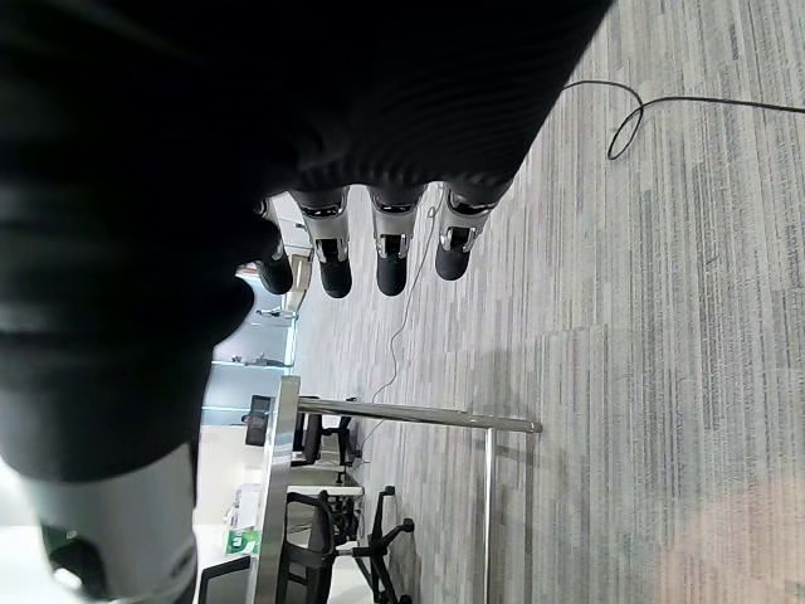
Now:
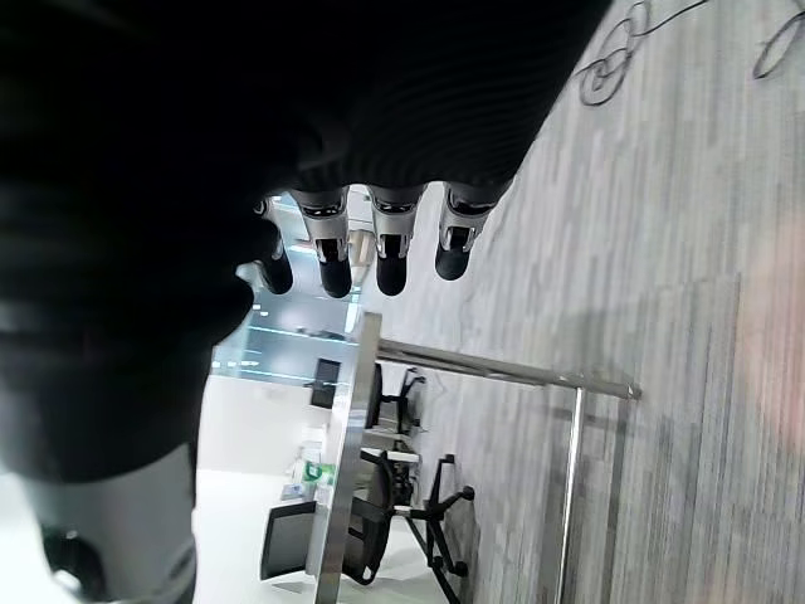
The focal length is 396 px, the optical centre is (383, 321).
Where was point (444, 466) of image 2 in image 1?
[385, 498]
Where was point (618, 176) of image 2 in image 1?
[512, 230]
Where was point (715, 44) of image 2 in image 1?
[579, 123]
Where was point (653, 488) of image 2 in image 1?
[557, 515]
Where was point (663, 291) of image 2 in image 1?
[552, 336]
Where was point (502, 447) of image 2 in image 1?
[434, 479]
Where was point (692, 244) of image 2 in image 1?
[571, 296]
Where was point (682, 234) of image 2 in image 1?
[563, 287]
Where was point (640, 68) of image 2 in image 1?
hidden
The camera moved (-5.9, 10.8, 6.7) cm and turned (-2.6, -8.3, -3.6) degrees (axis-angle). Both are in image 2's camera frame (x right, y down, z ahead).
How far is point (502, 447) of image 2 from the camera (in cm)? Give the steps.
Match in image 1: (434, 479)
Lens distortion: small
With the camera's turn undone = (434, 479) rotated by (2.6, 8.3, 3.6) degrees = (483, 467)
Shift in y = 467 - 447 = 20 px
Pixels from centre = 467 - 321 = 146 px
Depth = (focal length * move down - pixels from centre * move ahead) / shift = (396 * 10.8 - 146 * 6.7) / 20 = (4276.8 - 978.2) / 20 = 3298.6 / 20 = 164.9 cm
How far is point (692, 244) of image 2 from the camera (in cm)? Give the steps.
Match in image 1: (571, 296)
Lens distortion: small
With the camera's turn undone = (571, 296) rotated by (2.6, 8.3, 3.6) degrees = (650, 290)
Shift in y = 290 - 244 = 46 px
Pixels from centre = 290 - 321 = -31 px
Depth = (focal length * move down - pixels from centre * move ahead) / shift = (396 * 10.8 - (-31) * 6.7) / 46 = (4276.8 - (-207.7)) / 46 = 4484.5 / 46 = 97.5 cm
